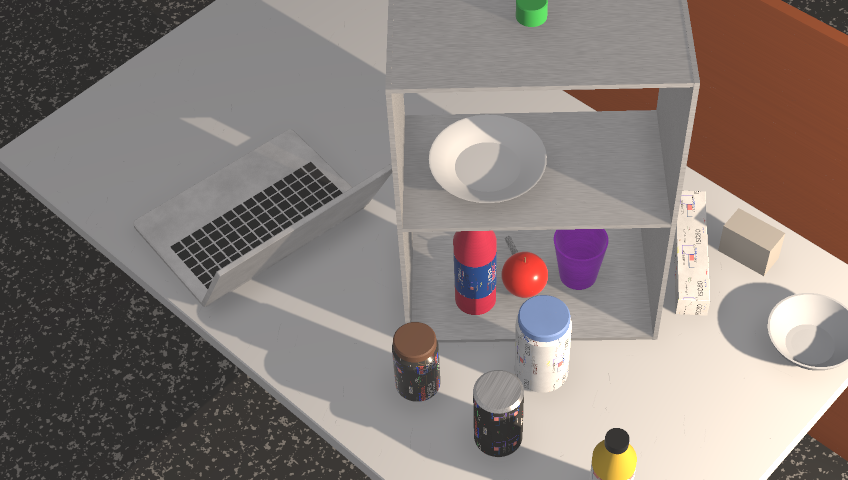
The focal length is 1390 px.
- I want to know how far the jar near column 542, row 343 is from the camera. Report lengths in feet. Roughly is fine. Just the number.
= 6
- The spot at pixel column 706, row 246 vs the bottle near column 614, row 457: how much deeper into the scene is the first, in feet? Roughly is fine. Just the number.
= 1
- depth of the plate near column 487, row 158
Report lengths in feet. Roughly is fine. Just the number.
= 6
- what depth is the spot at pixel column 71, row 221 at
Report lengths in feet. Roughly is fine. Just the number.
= 7
